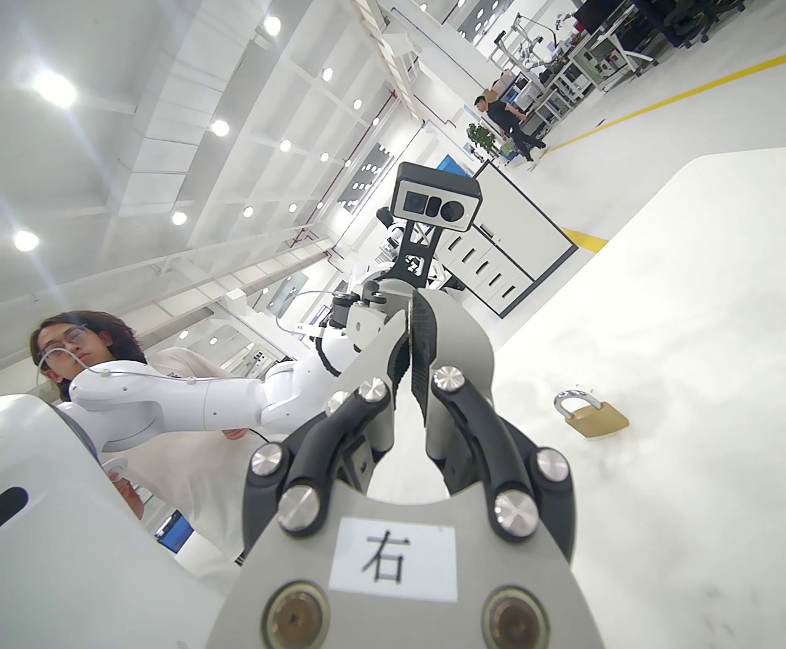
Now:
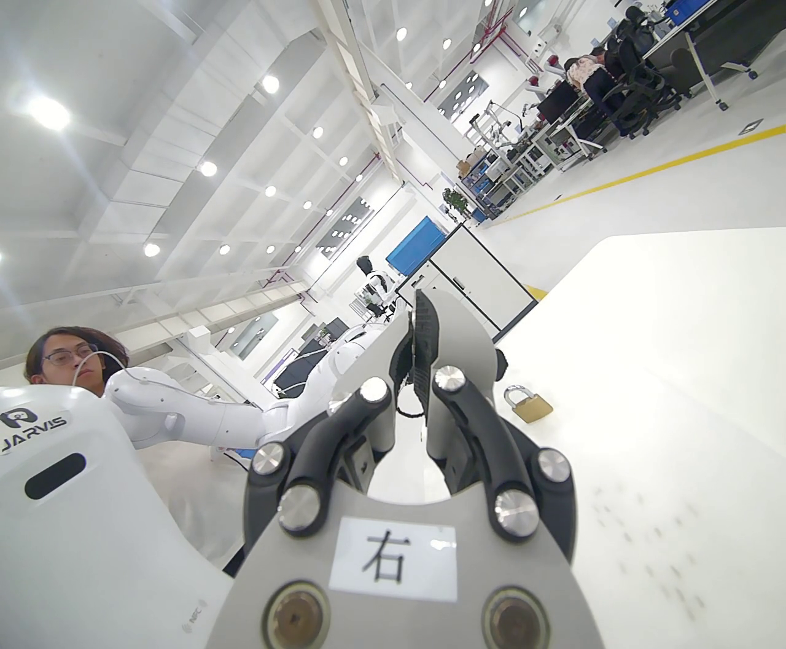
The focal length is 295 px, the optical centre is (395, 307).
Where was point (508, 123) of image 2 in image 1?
[540, 39]
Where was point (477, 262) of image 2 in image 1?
[509, 206]
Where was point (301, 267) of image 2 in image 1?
[325, 224]
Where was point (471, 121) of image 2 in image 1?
[497, 41]
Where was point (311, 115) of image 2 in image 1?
[318, 55]
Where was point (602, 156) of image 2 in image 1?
[652, 70]
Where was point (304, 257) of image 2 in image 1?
[326, 213]
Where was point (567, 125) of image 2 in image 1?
[610, 35]
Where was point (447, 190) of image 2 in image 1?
[471, 126]
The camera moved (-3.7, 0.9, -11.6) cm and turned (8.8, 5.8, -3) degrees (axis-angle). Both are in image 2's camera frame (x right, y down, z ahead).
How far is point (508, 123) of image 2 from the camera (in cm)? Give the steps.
Same point in image 1: (540, 39)
Lens distortion: too large to triangulate
Estimated depth ≈ 521.0 cm
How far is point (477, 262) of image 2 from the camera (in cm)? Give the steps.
Same point in image 1: (509, 206)
Lens distortion: small
With the camera's turn undone = (509, 206) rotated by (-8.8, -5.8, 3) degrees = (476, 262)
Shift in x = 476 - 477 = -1 px, too small to triangulate
Estimated depth ≈ 226.6 cm
